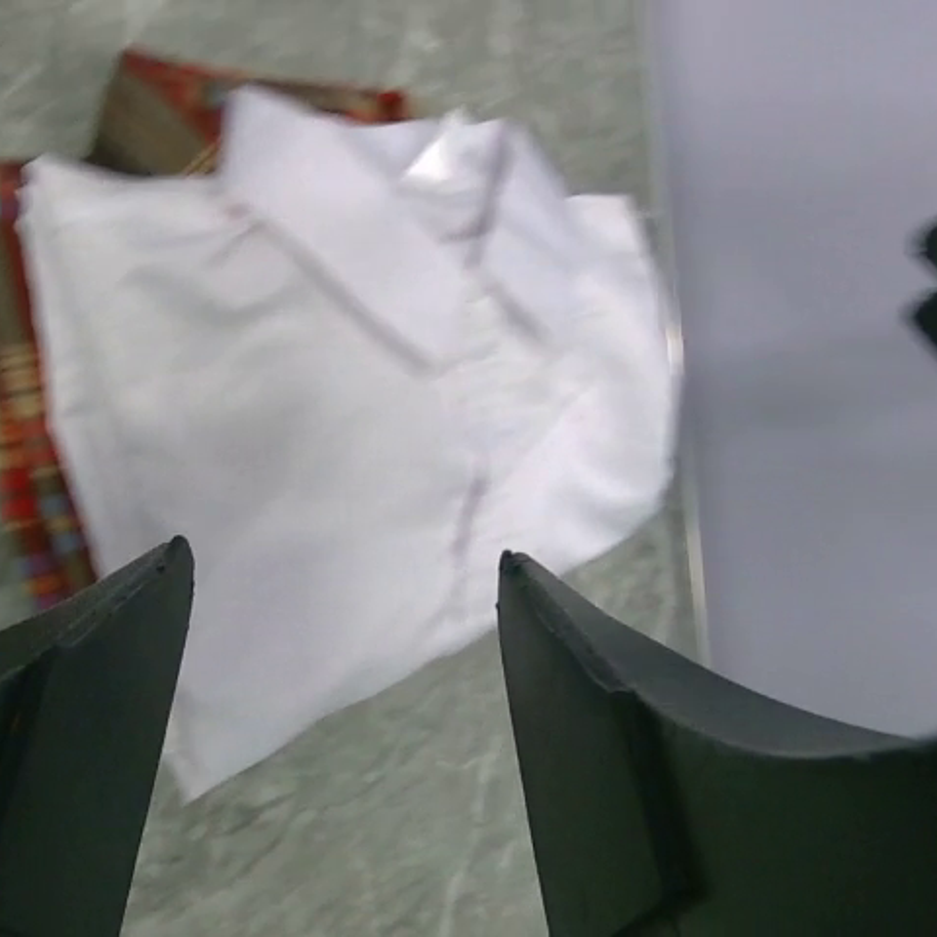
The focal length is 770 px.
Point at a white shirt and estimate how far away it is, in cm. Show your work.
Position in the image: (362, 360)
Edge pixels: (263, 90), (456, 649)
Size in the image = √((456 − 263)² + (649 − 90)²) = 591 px
True size ≈ 22.6 cm
Depth = focal length × true size / size in the image = 770 × 22.6 / 591 = 29.4 cm
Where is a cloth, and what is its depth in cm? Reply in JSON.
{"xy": [157, 127], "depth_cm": 26.2}
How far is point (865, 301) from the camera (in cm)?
50.1
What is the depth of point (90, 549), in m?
0.26
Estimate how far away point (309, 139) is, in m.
0.26
